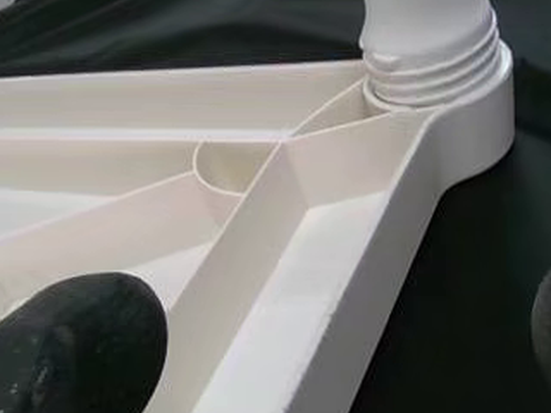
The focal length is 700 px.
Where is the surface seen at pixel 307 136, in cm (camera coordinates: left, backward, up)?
(-1.2, -24.8, 2.4)

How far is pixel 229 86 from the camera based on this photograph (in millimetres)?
301

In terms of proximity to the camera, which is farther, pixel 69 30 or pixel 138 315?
pixel 69 30

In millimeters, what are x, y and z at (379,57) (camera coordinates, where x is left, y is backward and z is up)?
(-35, -233, 49)

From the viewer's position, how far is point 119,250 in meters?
0.27

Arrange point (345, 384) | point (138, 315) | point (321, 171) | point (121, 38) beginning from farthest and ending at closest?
1. point (121, 38)
2. point (321, 171)
3. point (345, 384)
4. point (138, 315)

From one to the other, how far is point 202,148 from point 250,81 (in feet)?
0.14

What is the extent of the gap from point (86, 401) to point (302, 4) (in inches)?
14.14

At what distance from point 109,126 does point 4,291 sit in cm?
10.6

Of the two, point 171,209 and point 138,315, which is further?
point 171,209

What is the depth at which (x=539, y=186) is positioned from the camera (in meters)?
0.23

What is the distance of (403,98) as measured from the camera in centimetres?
23.6

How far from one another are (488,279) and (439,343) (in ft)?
0.09

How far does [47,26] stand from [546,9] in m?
0.38

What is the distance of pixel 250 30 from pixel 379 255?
0.23m

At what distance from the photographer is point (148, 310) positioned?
0.314ft

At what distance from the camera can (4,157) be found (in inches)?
13.69

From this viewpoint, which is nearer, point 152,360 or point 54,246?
point 152,360

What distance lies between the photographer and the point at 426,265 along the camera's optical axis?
221mm

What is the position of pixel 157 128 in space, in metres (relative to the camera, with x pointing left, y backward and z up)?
(0.054, -0.329, 0.036)

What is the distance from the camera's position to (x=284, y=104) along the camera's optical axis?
0.949 ft

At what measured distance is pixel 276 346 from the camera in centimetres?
20.7

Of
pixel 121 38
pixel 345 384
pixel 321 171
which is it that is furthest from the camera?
pixel 121 38
